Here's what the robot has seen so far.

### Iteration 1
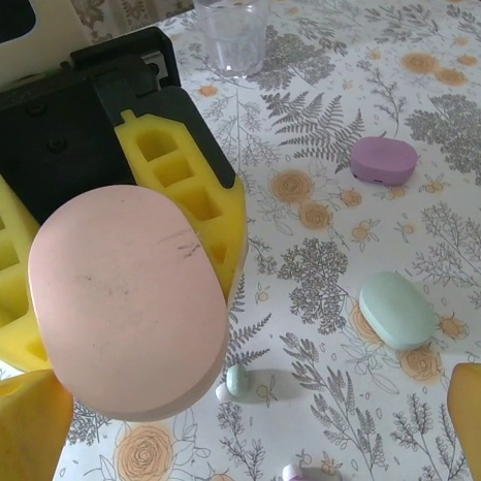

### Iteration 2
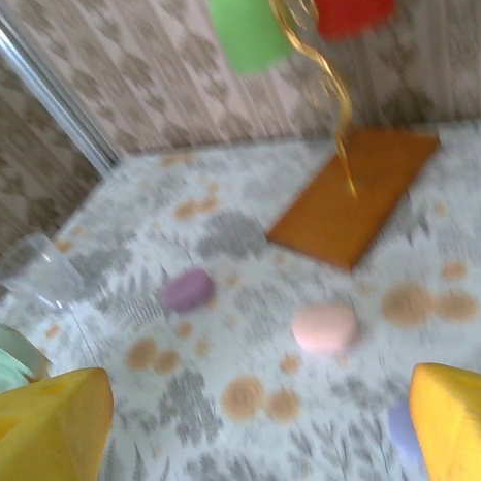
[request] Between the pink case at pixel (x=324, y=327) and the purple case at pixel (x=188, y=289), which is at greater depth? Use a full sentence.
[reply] Checking the pink case at pixel (x=324, y=327) against the purple case at pixel (x=188, y=289), the farther from the camera turns out to be the purple case.
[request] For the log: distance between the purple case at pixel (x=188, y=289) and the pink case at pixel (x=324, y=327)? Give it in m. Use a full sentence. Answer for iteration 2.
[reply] From the purple case at pixel (x=188, y=289) to the pink case at pixel (x=324, y=327) it is 0.176m.
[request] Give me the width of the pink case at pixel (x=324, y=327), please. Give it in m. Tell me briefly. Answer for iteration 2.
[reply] The pink case at pixel (x=324, y=327) has a width of 0.058m.
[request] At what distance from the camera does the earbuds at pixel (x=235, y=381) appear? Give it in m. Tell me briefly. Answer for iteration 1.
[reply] The depth of the earbuds at pixel (x=235, y=381) is 0.280m.
